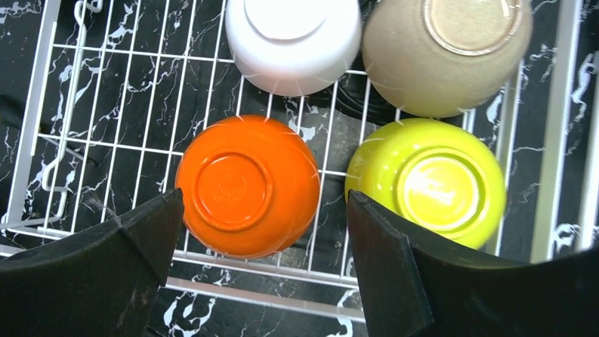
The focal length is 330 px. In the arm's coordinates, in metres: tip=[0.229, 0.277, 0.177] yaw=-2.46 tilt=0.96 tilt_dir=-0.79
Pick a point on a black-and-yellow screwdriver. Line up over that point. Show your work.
Black-and-yellow screwdriver: at (1, 108)
Where the gripper would land: (281, 193)
Error right in the picture: about -0.299 m
Error up in the picture: about 0.087 m
Picture right, in the arm's axes = (cos(yaw), sin(yaw)) = (cos(-2.46), sin(-2.46)) = (-0.777, -0.630)
Picture up, in the arm's axes = (-sin(yaw), cos(yaw)) = (0.630, -0.777)
Move = error right * picture right + error up * picture up = -0.299 * (-0.777, -0.630) + 0.087 * (0.630, -0.777) = (0.287, 0.121) m
New position = tip + move = (0.229, 0.277) + (0.287, 0.121) = (0.516, 0.398) m
Distance to move = sqrt(0.287^2 + 0.121^2) = 0.311 m
Lined up before the move (within 0.02 m)? 0.311 >= 0.02, so no
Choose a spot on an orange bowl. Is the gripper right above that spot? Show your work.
Orange bowl: at (248, 172)
Where the gripper would land: (281, 193)
Error right in the picture: about -0.022 m
Error up in the picture: about 0.014 m
Picture right, in the arm's axes = (cos(yaw), sin(yaw)) = (cos(-2.46), sin(-2.46)) = (-0.777, -0.630)
Picture up, in the arm's axes = (-sin(yaw), cos(yaw)) = (0.630, -0.777)
Move = error right * picture right + error up * picture up = -0.022 * (-0.777, -0.630) + 0.014 * (0.630, -0.777) = (0.026, 0.003) m
New position = tip + move = (0.229, 0.277) + (0.026, 0.003) = (0.255, 0.280) m
Distance to move = sqrt(0.026^2 + 0.003^2) = 0.026 m
Lined up (within 0.02 m)? 0.026 >= 0.02, so no
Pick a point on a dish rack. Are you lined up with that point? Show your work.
Dish rack: at (275, 267)
Where the gripper would land: (281, 193)
Error right in the picture: about -0.018 m
Error up in the picture: about -0.070 m
Picture right, in the arm's axes = (cos(yaw), sin(yaw)) = (cos(-2.46), sin(-2.46)) = (-0.777, -0.630)
Picture up, in the arm's axes = (-sin(yaw), cos(yaw)) = (0.630, -0.777)
Move = error right * picture right + error up * picture up = -0.018 * (-0.777, -0.630) + (-0.070) * (0.630, -0.777) = (-0.030, 0.066) m
New position = tip + move = (0.229, 0.277) + (-0.030, 0.066) = (0.199, 0.343) m
Distance to move = sqrt((-0.030)^2 + 0.066^2) = 0.072 m
Lined up (within 0.02 m)? 0.072 >= 0.02, so no
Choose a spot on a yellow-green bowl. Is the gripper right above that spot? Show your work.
Yellow-green bowl: at (424, 167)
Where the gripper would land: (281, 193)
Error right in the picture: about 0.093 m
Error up in the picture: about 0.016 m
Picture right, in the arm's axes = (cos(yaw), sin(yaw)) = (cos(-2.46), sin(-2.46)) = (-0.777, -0.630)
Picture up, in the arm's axes = (-sin(yaw), cos(yaw)) = (0.630, -0.777)
Move = error right * picture right + error up * picture up = 0.093 * (-0.777, -0.630) + 0.016 * (0.630, -0.777) = (-0.062, -0.071) m
New position = tip + move = (0.229, 0.277) + (-0.062, -0.071) = (0.167, 0.206) m
Distance to move = sqrt((-0.062)^2 + (-0.071)^2) = 0.094 m
Lined up (within 0.02 m)? 0.094 >= 0.02, so no
